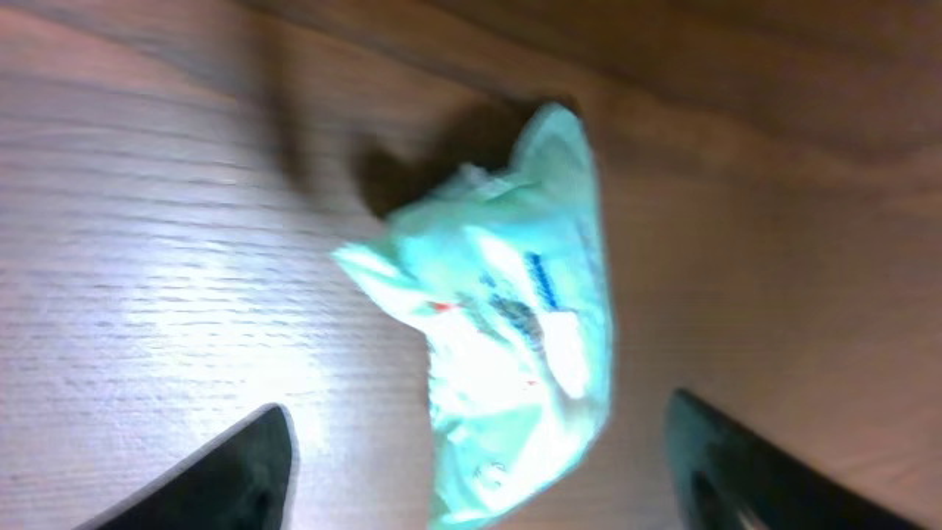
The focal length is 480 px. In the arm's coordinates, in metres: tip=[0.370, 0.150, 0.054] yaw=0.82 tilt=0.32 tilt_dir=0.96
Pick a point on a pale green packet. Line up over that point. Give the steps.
Pale green packet: at (482, 270)
Going straight down, the gripper lands at: (404, 302)
Gap right in the image ≈ 0.014 m
Gap up in the image ≈ 0.023 m
Image right, in the arm's axes = (cos(yaw), sin(yaw)) = (cos(0.82), sin(0.82)) = (0.682, 0.731)
Image up, in the arm's axes = (-sin(yaw), cos(yaw)) = (-0.731, 0.682)
Move = gap right × image right + gap up × image up = 0.014 × (0.682, 0.731) + 0.023 × (-0.731, 0.682) = (-0.007, 0.026) m
Target = tip + move = (0.370, 0.150) + (-0.007, 0.026) = (0.363, 0.176) m
Distance to move = √((-0.007)² + 0.026²) = 0.027 m
Lined up before moving (within 0.02 m)? 0.027 ≥ 0.02, so no
